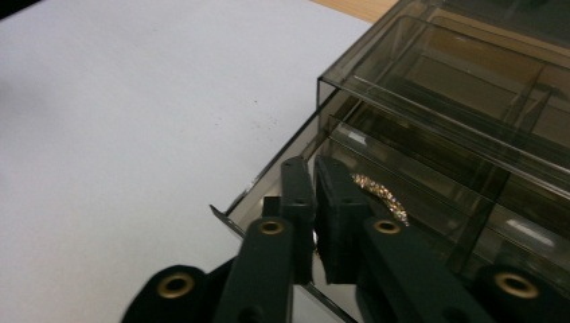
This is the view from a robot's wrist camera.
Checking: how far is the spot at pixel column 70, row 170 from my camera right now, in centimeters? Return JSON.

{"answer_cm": 23.4}

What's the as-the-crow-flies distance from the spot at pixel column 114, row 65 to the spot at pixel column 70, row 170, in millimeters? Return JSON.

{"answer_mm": 126}

